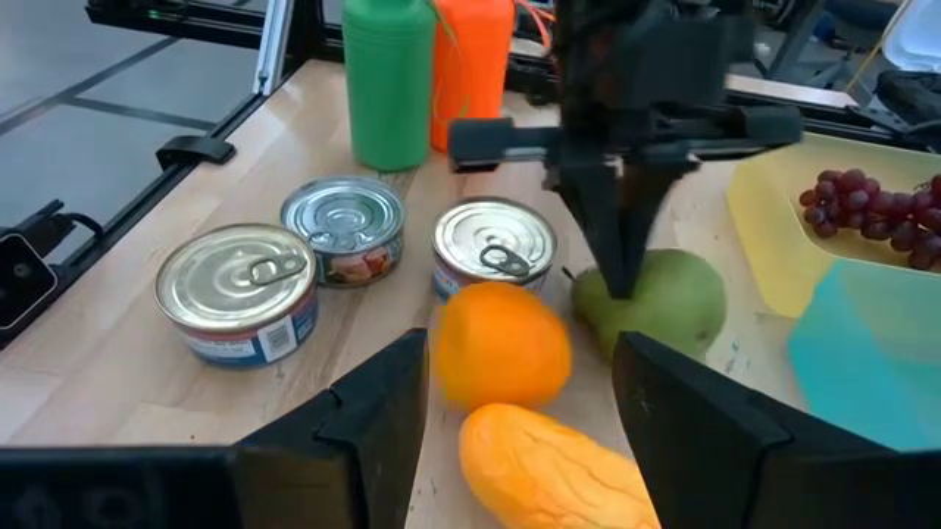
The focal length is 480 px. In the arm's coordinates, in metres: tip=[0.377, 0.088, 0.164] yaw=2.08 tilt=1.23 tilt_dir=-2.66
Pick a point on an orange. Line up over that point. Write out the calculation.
Orange: at (500, 344)
Where the gripper would land: below the image
Error right in the image ~ 0.011 m
Error up in the image ~ 0.088 m
Image right, in the arm's axes = (cos(yaw), sin(yaw)) = (cos(2.08), sin(2.08)) = (-0.487, 0.873)
Image up, in the arm's axes = (-sin(yaw), cos(yaw)) = (-0.873, -0.487)
Move = error right * image right + error up * image up = 0.011 * (-0.487, 0.873) + 0.088 * (-0.873, -0.487) = (-0.082, -0.033) m
Goal = tip + move = (0.377, 0.088) + (-0.082, -0.033) = (0.295, 0.055) m
Length of the move = sqrt((-0.082)**2 + (-0.033)**2) = 0.088 m
Lined up before the move (within 0.02 m)? 0.088 >= 0.02, so no
